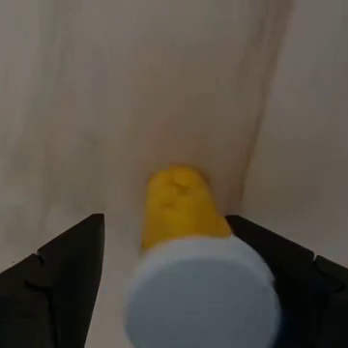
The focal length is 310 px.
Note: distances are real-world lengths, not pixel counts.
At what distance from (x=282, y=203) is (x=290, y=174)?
0.036ft

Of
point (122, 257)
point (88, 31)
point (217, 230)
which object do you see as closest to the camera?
point (217, 230)

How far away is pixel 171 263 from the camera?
0.052 metres

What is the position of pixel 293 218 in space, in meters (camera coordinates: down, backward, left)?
(0.017, -0.120, -0.043)

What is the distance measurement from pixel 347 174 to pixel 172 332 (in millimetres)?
91

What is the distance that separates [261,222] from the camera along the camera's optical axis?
0.391ft

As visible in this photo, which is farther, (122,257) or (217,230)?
(122,257)

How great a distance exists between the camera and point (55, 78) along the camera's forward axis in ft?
0.323

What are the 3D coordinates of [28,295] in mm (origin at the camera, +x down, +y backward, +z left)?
(22, -53, 26)

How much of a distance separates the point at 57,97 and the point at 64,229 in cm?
4.8

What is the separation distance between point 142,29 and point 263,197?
0.071 meters

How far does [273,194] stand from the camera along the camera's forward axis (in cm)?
11.6

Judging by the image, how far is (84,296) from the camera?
0.080 metres

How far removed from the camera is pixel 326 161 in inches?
4.51

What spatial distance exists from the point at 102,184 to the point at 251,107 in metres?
0.057

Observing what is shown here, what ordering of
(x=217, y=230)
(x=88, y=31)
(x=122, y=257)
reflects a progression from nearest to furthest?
(x=217, y=230)
(x=88, y=31)
(x=122, y=257)

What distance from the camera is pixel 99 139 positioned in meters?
0.105

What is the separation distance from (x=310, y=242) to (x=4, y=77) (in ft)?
0.406

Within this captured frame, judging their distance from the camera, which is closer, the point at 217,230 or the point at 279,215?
the point at 217,230

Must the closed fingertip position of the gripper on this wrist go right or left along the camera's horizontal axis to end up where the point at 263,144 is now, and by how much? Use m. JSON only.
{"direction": "right", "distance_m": 0.032}

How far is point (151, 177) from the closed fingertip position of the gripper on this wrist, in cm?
2.0

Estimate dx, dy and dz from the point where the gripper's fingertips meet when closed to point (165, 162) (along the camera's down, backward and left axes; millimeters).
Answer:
(-24, 0, 1)

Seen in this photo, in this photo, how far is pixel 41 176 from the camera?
10.7cm

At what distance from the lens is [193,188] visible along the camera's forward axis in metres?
0.095

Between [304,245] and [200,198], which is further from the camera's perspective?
[304,245]

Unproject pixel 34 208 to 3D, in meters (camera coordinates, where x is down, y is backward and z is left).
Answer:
(0.013, -0.110, 0.051)
